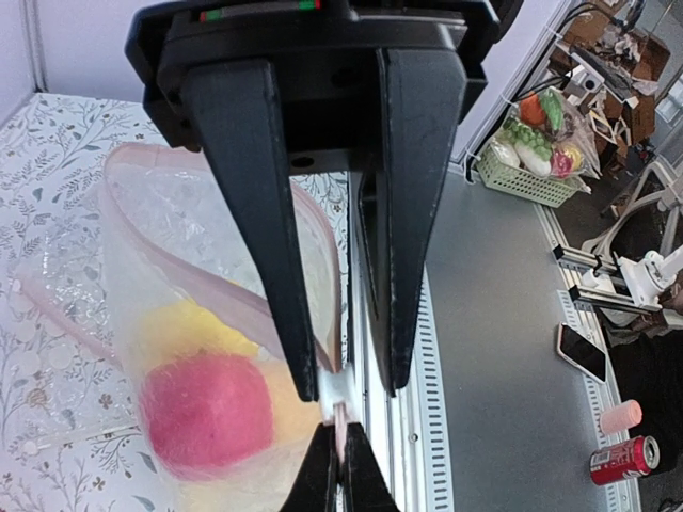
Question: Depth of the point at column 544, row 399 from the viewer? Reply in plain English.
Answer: Around 49.4 centimeters.

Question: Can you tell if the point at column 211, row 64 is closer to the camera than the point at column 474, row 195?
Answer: yes

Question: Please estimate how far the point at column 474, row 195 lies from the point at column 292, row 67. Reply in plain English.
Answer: My estimate is 75.6 centimeters.

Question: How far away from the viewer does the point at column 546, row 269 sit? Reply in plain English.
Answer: Around 69.3 centimeters.

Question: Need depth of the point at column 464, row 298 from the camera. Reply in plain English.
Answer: Depth: 56.8 centimeters.

